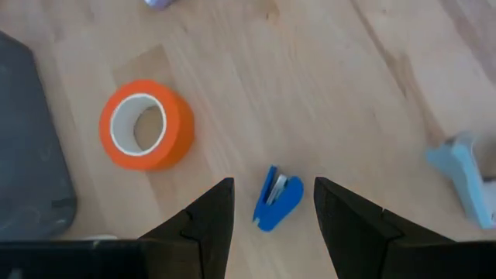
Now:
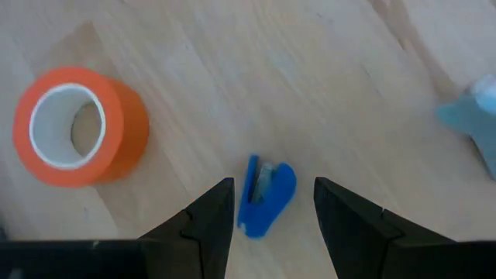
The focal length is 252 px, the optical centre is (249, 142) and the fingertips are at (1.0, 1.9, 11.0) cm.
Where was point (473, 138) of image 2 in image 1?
[454, 182]
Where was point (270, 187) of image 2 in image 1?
[282, 193]
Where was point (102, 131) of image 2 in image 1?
[163, 132]
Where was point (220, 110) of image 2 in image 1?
[251, 125]
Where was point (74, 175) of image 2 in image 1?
[138, 162]
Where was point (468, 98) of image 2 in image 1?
[448, 148]
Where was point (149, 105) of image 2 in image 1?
[197, 114]
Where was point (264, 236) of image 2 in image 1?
[273, 230]
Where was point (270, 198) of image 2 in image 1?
[281, 201]
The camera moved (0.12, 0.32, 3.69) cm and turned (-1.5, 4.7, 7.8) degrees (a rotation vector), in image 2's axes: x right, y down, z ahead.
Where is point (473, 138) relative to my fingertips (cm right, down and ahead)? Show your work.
Match in image 1: (454, 182)
Lens distortion: small
Without the rotation = (454, 182) rotated by (1.5, -4.7, -7.8) degrees = (424, 148)
Shift in x = 424 - 473 = -49 px
Pixels from centre = 424 - 249 = 175 px
Depth = (focal length * move right - pixels from centre * move ahead) / shift = (252 * 0.12 - 175 * 3.69) / (-49) = (30.24 - 645.75) / (-49) = -615.51 / (-49) = 12.6 cm
Right of the camera: about 11.4 cm
Down from the camera: about -0.2 cm
Offset = (right, down, depth) - fingertips = (11.4, -0.2, 12.6) - (1.0, 1.9, 11.0) = (10.4, -2.1, 1.6) cm
Between the fingers? no
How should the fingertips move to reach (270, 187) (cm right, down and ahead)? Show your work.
Match in image 1: (282, 193)
Lens distortion: small
Without the rotation = (282, 193) rotated by (1.5, -4.7, -7.8) degrees = (267, 182)
Shift in y = 182 - 187 = -5 px, too small to triangulate
Depth by eye: about 12.1 cm
Right of the camera = (x - centre x) * depth / focal length = (270 - 249) * 12.1 / 252 = 1.0 cm
Down from the camera = (y - centre y) * depth / focal length = (187 - 142) * 12.1 / 252 = 2.2 cm
Offset = (right, down, depth) - fingertips = (1.0, 2.2, 12.1) - (1.0, 1.9, 11.0) = (0.0, 0.3, 1.1) cm
Between the fingers? maybe
